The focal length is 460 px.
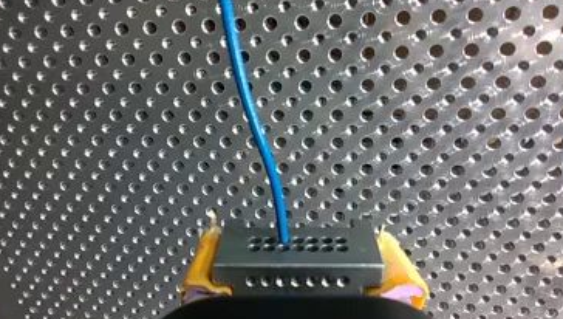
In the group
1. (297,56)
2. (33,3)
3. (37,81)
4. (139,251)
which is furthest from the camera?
(139,251)

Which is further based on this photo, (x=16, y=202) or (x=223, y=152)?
(x=16, y=202)

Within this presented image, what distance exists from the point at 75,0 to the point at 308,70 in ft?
0.521

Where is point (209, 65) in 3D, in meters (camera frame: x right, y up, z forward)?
(-0.048, 0.062, 0.314)

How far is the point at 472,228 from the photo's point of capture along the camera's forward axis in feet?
1.080

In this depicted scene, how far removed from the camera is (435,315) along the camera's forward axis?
36.9 cm

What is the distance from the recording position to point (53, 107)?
0.351 m

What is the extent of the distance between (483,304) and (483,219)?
0.247 feet

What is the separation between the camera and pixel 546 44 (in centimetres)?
27.2

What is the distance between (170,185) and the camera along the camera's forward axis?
1.185 ft

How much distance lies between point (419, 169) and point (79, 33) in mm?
248

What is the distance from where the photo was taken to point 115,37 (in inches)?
12.53

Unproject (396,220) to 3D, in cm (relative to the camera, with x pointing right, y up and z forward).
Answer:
(8.5, -4.5, 34.1)

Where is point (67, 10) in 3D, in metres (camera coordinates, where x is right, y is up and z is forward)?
(-0.141, 0.098, 0.316)

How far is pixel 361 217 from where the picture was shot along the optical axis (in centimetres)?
34.5

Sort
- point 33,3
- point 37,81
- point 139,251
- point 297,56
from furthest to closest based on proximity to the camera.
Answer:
point 139,251, point 37,81, point 33,3, point 297,56

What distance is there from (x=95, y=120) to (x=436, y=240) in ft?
0.877

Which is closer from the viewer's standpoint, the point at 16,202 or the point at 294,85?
the point at 294,85

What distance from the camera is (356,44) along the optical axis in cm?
29.0

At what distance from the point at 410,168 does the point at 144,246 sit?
0.229 m

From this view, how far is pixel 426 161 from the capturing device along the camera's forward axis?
1.032 ft

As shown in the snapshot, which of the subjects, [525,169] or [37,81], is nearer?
[525,169]

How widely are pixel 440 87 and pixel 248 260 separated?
21.6cm
